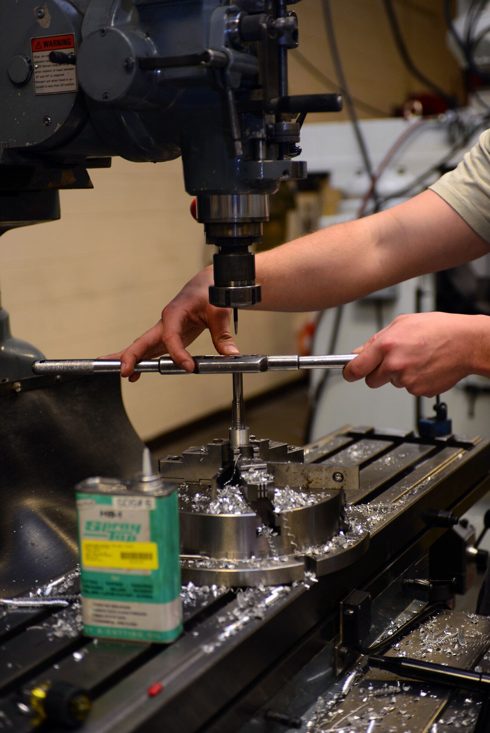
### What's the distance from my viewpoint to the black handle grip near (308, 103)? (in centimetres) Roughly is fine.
roughly 124 cm

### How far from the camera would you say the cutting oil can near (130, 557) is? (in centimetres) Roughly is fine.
roughly 113 cm

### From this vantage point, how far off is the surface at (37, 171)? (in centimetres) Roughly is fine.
roughly 139 cm

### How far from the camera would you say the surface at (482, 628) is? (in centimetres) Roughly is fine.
roughly 142 cm

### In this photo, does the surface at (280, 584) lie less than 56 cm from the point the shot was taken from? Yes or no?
no

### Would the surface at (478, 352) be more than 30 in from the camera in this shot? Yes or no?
yes

